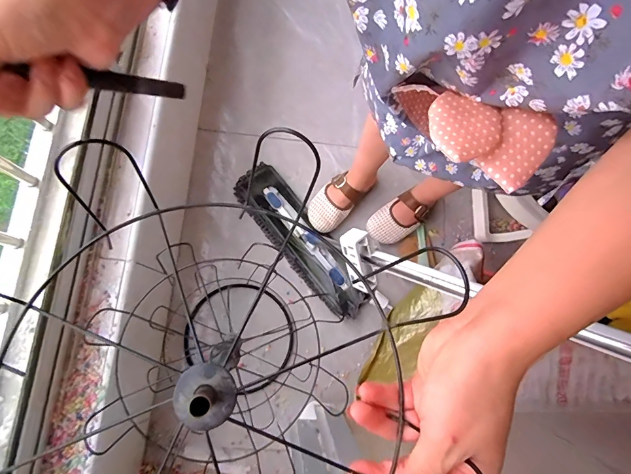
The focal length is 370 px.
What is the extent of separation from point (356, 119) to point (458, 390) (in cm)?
95.0

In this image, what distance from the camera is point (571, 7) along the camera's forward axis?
7.63 inches

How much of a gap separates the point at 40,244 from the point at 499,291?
75.7cm

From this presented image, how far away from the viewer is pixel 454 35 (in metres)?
0.222

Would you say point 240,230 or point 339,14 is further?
point 339,14

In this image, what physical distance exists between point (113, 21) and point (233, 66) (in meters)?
0.904

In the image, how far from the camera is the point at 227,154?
3.246 ft

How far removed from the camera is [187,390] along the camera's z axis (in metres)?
0.241

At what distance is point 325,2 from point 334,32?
9.7 centimetres

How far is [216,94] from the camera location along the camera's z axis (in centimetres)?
104.4

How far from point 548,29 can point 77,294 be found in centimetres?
71.9

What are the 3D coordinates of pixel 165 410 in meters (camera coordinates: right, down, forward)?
(-0.361, 0.420, 0.897)

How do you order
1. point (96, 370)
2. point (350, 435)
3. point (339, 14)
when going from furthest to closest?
point (339, 14) → point (96, 370) → point (350, 435)

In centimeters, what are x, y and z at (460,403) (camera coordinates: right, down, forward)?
(7.7, 8.8, 19.6)

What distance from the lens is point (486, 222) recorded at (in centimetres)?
101.4

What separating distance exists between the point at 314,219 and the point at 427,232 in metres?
0.314

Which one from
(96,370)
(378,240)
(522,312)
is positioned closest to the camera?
(522,312)

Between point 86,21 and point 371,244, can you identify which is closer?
point 86,21

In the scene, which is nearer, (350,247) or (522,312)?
(522,312)

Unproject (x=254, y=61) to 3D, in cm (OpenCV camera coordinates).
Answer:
(-17.7, -50.7, 107.4)

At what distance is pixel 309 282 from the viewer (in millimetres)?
941

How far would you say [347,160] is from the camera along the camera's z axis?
1013mm

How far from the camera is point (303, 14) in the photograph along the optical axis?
1.116m
